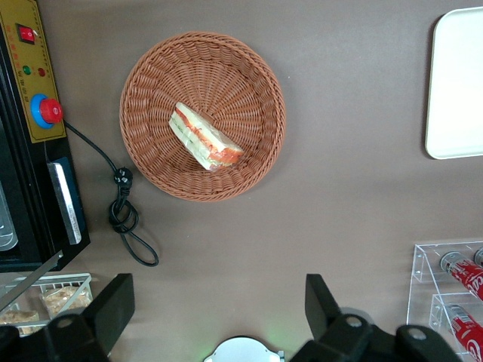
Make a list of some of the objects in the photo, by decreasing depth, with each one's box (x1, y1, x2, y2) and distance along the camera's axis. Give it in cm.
- clear acrylic can rack: [407, 241, 483, 362], 67.4 cm
- white plastic basket: [0, 273, 92, 329], 64.3 cm
- wrapped bread: [41, 286, 93, 318], 63.7 cm
- red soda can: [440, 252, 483, 300], 61.4 cm
- wrapped bread: [0, 310, 41, 336], 61.0 cm
- red soda can: [446, 305, 483, 362], 59.0 cm
- white rectangular tray: [426, 7, 483, 159], 56.4 cm
- round wicker basket: [120, 32, 285, 201], 52.9 cm
- black toaster oven: [0, 0, 90, 272], 48.4 cm
- wrapped sandwich: [169, 103, 244, 171], 46.1 cm

